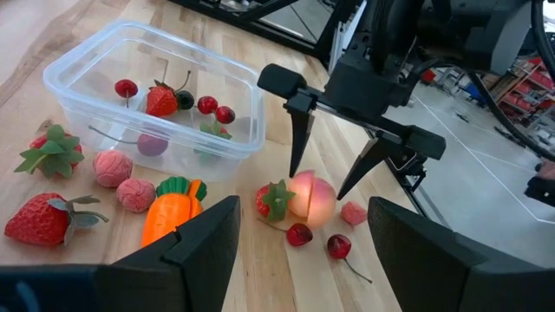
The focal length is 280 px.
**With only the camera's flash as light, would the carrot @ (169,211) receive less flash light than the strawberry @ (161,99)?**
No

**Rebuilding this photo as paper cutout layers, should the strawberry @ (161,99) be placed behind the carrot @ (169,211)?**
Yes

